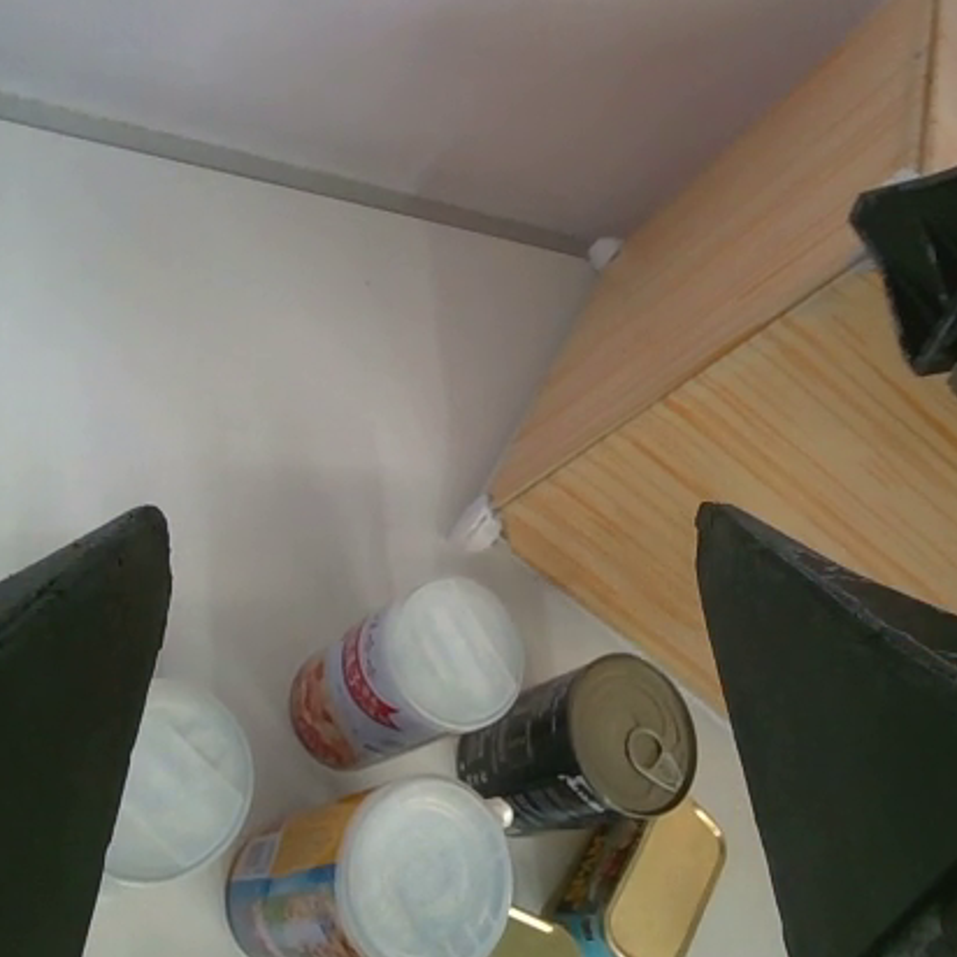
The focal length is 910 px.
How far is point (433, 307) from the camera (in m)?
0.640
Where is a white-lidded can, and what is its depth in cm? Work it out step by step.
Location: (428, 667)
Edge pixels: (380, 611), (428, 739)
Span in pixels = sqrt((428 - 380)**2 + (739 - 611)**2) = 137 px
Physical span ~ 5.6 cm
Depth = focal length * physical span / span in pixels = 910 * 5.6 / 137 = 37.2 cm
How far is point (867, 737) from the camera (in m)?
0.092
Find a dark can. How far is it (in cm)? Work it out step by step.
Location: (593, 744)
Edge pixels: (548, 684), (605, 816)
Span in pixels = sqrt((605 - 548)**2 + (816 - 684)**2) = 144 px
Physical span ~ 6.3 cm
Depth = focal length * physical span / span in pixels = 910 * 6.3 / 144 = 39.8 cm
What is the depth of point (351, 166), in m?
0.669
